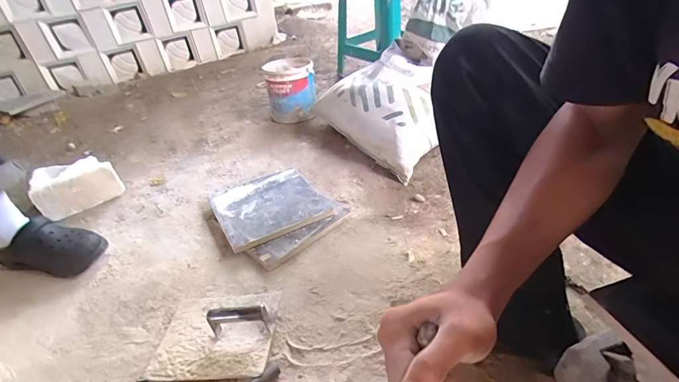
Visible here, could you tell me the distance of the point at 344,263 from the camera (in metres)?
0.790

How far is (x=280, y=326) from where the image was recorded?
2.241 ft

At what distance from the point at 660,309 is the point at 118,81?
2099 mm

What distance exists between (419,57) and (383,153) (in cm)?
34.5

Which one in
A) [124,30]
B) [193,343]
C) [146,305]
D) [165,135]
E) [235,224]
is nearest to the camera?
[193,343]

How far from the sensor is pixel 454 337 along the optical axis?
248mm

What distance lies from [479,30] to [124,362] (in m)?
0.761

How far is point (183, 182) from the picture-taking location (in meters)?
1.085

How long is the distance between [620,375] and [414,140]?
666 millimetres

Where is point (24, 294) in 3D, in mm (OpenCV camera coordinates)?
(-641, 212, 769)

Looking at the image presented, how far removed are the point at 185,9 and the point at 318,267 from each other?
5.468ft

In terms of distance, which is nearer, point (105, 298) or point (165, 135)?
point (105, 298)

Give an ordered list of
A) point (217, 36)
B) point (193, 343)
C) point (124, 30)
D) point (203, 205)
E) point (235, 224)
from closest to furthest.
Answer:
1. point (193, 343)
2. point (235, 224)
3. point (203, 205)
4. point (124, 30)
5. point (217, 36)

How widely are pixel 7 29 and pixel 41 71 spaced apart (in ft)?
0.602

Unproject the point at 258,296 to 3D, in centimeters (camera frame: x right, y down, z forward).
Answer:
(-15.5, 20.1, 72.2)

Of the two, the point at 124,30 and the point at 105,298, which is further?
the point at 124,30

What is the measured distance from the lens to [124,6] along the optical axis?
169.2 centimetres

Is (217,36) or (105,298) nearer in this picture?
(105,298)

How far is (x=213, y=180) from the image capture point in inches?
42.90

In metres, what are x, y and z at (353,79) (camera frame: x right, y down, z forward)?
(0.041, -0.340, 1.146)

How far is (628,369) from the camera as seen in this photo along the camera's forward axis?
48.5 centimetres

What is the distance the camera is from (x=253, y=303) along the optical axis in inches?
28.20

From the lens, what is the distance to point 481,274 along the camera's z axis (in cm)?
30.7
